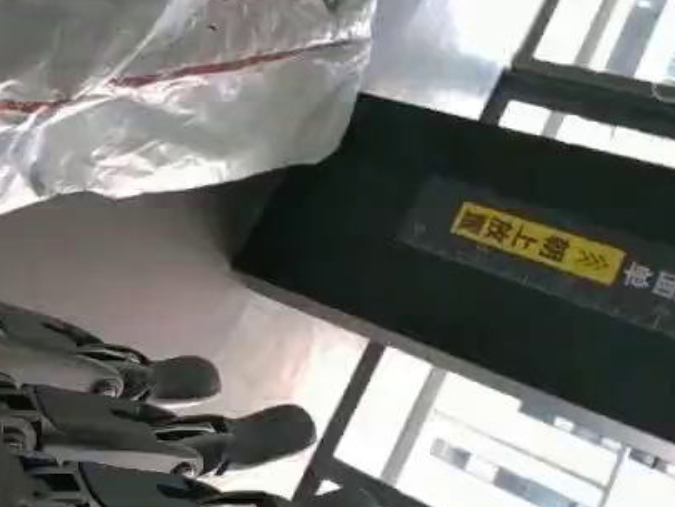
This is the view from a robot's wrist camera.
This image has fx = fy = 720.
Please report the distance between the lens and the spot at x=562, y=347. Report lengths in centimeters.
Approximately 38.9 centimeters
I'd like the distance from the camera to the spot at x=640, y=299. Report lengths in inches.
Approximately 15.2 inches
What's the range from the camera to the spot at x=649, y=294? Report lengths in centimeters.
Approximately 38.6 centimeters
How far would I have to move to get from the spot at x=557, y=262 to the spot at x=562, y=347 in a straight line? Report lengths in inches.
Approximately 1.9 inches
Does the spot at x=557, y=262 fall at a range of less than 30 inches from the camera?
Yes
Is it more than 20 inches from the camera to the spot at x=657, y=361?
No
